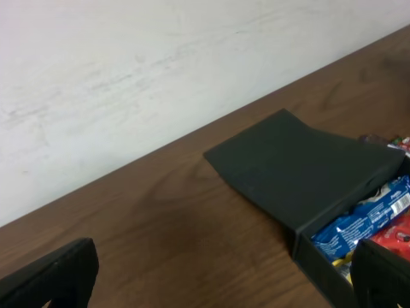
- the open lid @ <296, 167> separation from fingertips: 36.9 centimetres
